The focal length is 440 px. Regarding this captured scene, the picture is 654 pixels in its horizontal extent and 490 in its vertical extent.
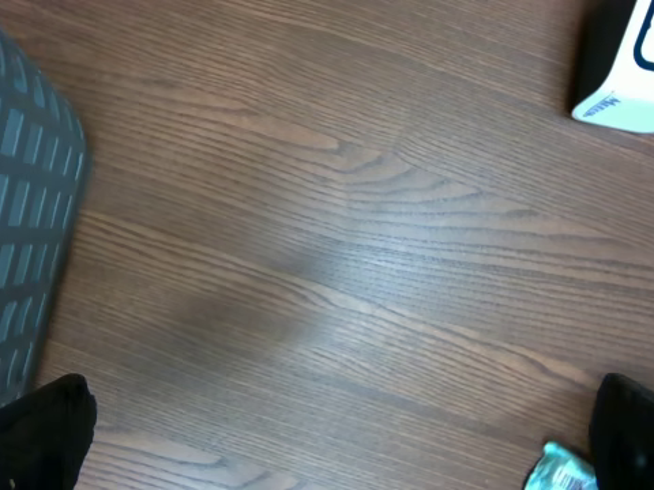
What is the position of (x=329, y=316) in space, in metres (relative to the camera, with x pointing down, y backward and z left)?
(0.061, -0.375, -0.001)

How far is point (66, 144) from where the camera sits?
286mm

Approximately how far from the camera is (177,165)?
0.366 m

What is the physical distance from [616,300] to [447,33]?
283 millimetres

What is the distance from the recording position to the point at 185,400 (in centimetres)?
36.2

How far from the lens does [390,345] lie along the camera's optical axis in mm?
380

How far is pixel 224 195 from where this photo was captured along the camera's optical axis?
0.369m

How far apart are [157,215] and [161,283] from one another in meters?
0.057

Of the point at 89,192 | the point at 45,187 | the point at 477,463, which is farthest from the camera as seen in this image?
the point at 477,463

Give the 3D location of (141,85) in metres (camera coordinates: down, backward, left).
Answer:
(-0.134, -0.365, 0.156)

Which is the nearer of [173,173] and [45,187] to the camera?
[45,187]

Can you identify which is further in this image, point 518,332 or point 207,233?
point 518,332

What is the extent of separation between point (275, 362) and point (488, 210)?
226mm

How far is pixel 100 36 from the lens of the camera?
0.363m

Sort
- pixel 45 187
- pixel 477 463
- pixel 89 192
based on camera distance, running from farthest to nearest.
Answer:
pixel 477 463
pixel 89 192
pixel 45 187

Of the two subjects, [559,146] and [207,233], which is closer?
[207,233]

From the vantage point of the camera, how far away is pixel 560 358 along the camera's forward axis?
0.395 m

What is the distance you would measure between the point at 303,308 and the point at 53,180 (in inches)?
8.08

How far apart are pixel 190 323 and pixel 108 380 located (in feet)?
0.265

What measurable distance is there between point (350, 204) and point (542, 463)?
28.3 centimetres

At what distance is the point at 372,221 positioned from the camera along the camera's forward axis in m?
0.381

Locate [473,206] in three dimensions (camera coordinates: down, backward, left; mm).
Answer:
(-34, -390, -128)

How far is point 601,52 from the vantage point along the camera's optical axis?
367mm
